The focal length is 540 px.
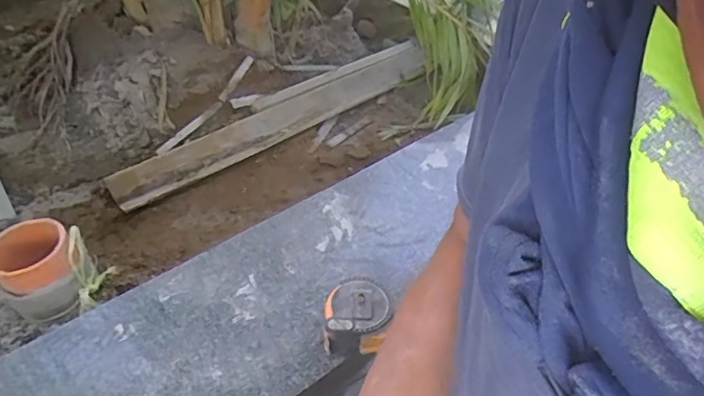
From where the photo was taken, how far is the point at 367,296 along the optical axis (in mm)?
532

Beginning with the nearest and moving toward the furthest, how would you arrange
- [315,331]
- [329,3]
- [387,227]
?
[315,331] < [387,227] < [329,3]

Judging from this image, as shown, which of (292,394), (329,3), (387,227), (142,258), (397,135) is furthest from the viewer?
(329,3)

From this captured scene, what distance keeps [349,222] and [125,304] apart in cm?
26.8

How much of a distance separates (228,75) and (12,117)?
448 millimetres

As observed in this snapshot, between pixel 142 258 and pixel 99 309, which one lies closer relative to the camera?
pixel 99 309

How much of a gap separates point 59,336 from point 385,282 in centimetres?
33.9

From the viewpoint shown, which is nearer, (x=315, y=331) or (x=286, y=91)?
(x=315, y=331)

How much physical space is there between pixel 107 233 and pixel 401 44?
2.202 ft

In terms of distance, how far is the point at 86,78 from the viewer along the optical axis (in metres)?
1.031

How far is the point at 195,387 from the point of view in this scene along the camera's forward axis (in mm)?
506

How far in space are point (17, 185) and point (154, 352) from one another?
1.791 feet

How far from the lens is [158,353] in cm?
53.0

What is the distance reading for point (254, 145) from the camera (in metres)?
0.929

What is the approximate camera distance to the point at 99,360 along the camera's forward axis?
523 mm

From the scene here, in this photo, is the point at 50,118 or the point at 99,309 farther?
the point at 50,118

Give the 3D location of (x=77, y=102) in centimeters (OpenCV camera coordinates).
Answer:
(-51.7, -18.0, 101.5)

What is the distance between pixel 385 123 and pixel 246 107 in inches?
10.22

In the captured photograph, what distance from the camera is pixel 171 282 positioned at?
59.6cm

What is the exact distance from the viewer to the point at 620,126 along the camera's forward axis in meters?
0.142

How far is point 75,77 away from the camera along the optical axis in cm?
105.9

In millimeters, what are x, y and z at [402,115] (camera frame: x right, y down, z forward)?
(98, -160, 1042)

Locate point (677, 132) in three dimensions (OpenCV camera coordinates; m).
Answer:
(0.076, -0.015, 0.126)
